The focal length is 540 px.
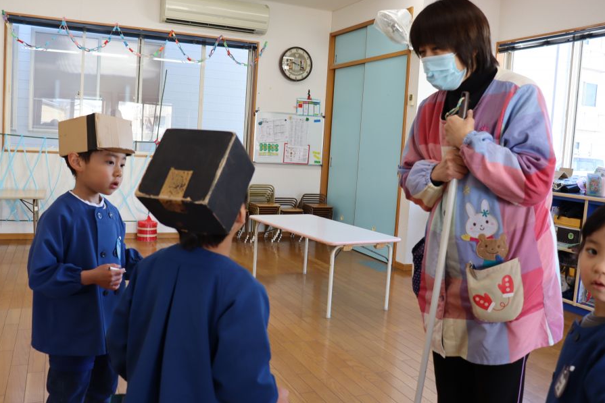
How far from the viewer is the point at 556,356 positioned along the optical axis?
323cm

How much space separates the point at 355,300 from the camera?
4214mm

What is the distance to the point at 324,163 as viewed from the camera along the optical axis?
701cm

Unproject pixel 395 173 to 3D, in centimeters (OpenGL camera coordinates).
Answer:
(97, 29, -563)

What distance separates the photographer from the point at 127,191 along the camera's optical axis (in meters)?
6.19

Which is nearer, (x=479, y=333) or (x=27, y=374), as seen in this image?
(x=479, y=333)

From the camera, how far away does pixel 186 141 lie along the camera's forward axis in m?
1.02

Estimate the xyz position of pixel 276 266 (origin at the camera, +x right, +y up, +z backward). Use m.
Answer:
(-0.25, -0.62, -5.14)

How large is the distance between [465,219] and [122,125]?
3.68ft

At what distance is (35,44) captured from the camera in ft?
18.7

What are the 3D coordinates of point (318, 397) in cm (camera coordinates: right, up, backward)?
(7, -92, -256)

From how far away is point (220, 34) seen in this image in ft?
20.7

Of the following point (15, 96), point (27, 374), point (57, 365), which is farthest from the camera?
point (15, 96)

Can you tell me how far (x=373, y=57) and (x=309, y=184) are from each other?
72.6 inches

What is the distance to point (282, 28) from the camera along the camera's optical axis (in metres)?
6.57

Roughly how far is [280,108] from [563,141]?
10.6 feet

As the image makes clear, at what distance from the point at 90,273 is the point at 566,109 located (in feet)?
15.0

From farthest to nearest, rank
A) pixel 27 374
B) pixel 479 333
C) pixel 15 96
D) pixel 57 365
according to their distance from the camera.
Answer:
1. pixel 15 96
2. pixel 27 374
3. pixel 57 365
4. pixel 479 333

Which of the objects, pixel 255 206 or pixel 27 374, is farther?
pixel 255 206

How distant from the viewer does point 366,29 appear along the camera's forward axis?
6115 mm

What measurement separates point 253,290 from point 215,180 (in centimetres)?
24

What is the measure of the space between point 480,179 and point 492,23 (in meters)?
4.77
